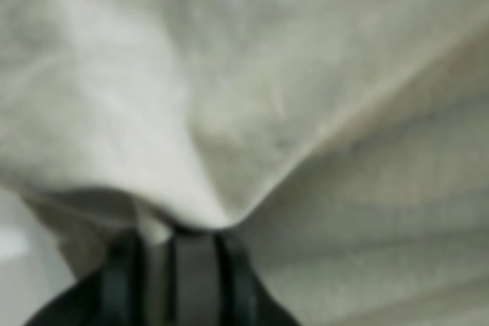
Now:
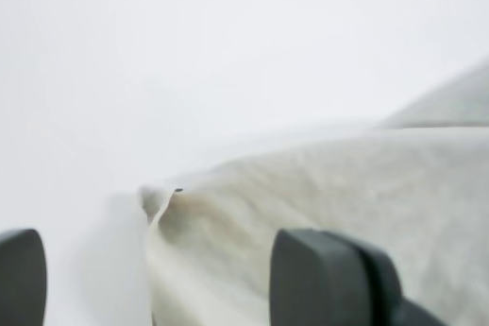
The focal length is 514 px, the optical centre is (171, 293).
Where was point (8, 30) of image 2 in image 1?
out of view
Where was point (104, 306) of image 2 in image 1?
out of view
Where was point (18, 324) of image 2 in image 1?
on the gripper
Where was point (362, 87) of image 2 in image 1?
out of view
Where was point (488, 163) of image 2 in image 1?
out of view
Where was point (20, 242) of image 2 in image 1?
on the gripper
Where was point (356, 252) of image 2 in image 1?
on the gripper
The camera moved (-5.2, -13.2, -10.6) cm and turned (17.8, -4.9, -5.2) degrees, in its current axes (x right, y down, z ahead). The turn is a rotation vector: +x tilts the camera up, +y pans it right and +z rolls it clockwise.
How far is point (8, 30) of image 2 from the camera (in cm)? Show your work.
In image 1: out of view, so can't triangulate
Depth ≈ 23.2 cm
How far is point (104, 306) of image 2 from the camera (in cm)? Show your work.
In image 1: out of view, so can't triangulate
Depth ≈ 22.9 cm
